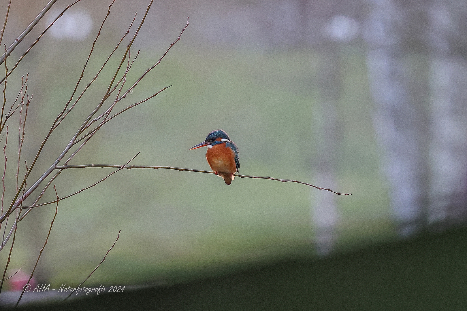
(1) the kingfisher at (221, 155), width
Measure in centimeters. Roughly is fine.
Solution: Approximately 7 centimeters.
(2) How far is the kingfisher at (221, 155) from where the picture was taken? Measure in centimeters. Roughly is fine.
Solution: Approximately 129 centimeters.
